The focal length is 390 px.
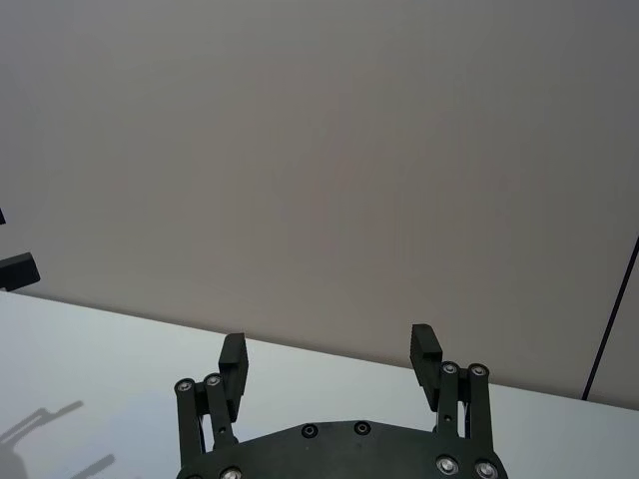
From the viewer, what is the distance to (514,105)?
0.343 m

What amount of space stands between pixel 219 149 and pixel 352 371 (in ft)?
0.942

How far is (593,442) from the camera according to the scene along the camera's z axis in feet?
1.205

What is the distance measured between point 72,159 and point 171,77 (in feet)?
0.575

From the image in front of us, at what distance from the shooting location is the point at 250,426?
0.367 metres

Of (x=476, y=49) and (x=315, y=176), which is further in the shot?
(x=315, y=176)

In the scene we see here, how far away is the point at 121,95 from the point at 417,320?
417 millimetres

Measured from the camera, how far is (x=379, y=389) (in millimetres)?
416

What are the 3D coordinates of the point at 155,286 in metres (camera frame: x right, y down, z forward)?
(-0.221, 0.063, 0.519)

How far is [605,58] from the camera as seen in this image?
31.2 centimetres

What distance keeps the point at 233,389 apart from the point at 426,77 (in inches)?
12.54

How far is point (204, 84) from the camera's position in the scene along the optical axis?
15.97 inches

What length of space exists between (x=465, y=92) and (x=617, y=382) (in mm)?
353

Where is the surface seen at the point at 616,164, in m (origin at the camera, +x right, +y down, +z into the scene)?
(0.260, -0.067, 0.343)

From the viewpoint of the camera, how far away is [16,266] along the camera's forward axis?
0.235m

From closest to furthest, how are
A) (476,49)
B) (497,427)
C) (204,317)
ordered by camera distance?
(476,49)
(497,427)
(204,317)

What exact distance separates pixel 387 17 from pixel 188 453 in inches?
13.84

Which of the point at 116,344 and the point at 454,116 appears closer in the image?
the point at 454,116

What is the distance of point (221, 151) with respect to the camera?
42.7 cm

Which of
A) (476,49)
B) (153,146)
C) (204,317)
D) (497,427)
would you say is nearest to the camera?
(476,49)

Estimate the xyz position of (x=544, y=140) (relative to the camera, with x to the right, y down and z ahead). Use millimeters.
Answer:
(200, -89, 348)

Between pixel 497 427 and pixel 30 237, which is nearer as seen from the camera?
pixel 497 427

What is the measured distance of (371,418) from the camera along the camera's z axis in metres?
0.382
